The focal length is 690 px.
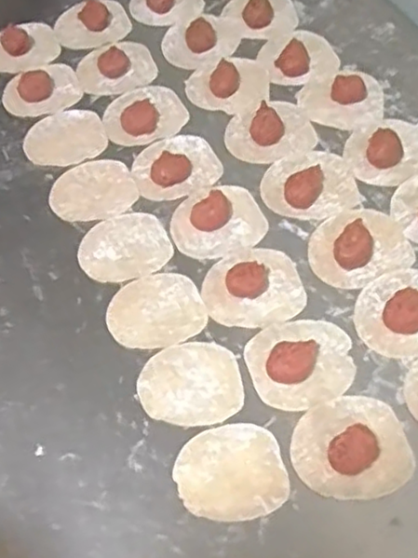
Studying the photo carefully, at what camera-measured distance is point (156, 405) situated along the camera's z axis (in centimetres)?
53.0

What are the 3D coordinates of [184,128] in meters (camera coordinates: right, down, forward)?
(-0.025, -0.150, 0.679)

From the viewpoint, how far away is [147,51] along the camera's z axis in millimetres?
741

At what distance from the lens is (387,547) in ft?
1.575

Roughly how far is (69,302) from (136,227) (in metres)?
0.094

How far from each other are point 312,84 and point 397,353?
11.78 inches

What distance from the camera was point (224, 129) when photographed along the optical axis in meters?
0.682

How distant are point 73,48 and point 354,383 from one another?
46.9cm

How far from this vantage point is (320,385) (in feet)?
1.764

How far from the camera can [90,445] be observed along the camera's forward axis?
516 mm

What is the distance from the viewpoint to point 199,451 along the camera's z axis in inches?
20.10

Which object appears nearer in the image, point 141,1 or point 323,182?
point 323,182

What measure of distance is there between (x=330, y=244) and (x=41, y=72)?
0.350 meters

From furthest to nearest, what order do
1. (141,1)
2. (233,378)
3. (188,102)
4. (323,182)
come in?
(141,1) → (188,102) → (323,182) → (233,378)

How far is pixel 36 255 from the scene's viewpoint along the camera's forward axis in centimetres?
61.2

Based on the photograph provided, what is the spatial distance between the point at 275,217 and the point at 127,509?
0.283 m

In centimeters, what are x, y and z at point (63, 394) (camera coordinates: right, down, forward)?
(-11.6, 9.2, 53.9)

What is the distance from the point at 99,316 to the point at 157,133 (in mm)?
208

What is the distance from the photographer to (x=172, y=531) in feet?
1.584

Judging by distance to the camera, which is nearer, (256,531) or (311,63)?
(256,531)

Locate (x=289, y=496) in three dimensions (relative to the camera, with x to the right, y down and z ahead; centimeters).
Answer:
(5.7, 15.4, 49.5)

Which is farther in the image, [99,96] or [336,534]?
[99,96]

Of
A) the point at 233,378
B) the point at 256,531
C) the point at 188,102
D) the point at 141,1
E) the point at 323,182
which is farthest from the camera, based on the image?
the point at 141,1
